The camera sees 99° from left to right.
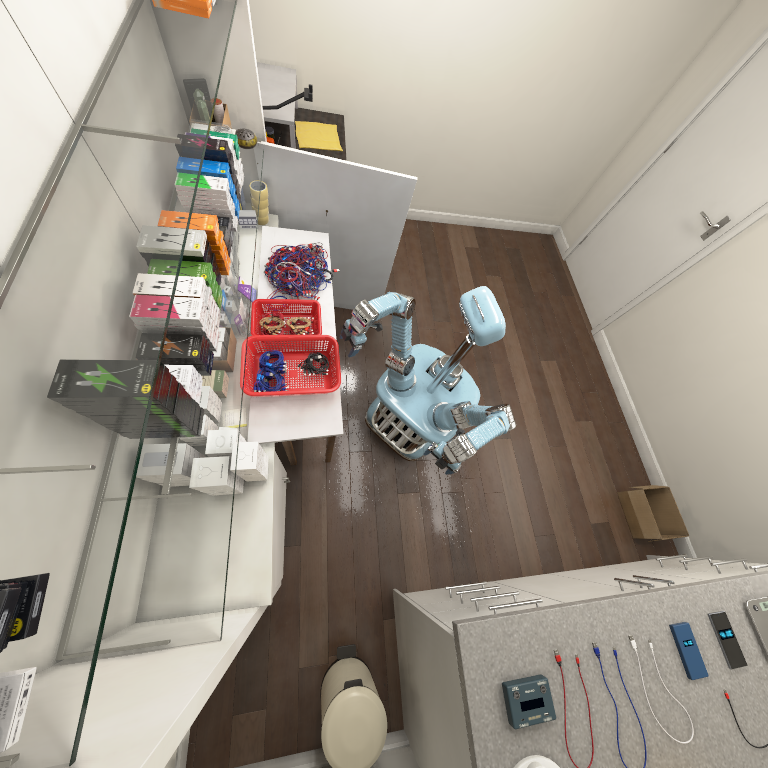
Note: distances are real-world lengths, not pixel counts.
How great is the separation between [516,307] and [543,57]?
61.69 inches

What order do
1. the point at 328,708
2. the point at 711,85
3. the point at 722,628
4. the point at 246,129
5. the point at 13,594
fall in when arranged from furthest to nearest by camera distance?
the point at 711,85
the point at 246,129
the point at 328,708
the point at 722,628
the point at 13,594

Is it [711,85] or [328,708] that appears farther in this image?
[711,85]

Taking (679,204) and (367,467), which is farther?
(679,204)

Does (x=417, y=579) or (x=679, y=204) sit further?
(x=679, y=204)

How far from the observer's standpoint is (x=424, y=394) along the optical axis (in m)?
1.78

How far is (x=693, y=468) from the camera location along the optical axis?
206.5 cm

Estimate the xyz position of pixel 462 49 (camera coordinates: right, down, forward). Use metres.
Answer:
(0.467, -1.988, 1.925)

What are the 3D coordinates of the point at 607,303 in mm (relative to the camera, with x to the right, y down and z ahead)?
(1847, -665, 2677)

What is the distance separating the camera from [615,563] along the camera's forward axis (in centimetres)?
203.5

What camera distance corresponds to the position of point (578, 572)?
174.4 centimetres

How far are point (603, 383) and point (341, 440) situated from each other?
2.14m

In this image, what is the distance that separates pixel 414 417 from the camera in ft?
5.64

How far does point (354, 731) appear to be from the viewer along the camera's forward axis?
1202 millimetres

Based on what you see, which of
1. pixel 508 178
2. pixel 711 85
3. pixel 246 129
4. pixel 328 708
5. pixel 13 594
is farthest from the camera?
pixel 508 178

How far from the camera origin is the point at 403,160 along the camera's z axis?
8.166 feet

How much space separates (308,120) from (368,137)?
449 millimetres

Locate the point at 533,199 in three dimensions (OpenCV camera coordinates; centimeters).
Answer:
(133.6, -164.9, 289.6)

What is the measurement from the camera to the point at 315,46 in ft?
6.10

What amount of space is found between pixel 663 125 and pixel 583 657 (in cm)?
319.5

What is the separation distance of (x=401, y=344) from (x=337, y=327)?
974 millimetres

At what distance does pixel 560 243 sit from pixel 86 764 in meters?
3.92

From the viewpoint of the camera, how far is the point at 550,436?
231.7 centimetres
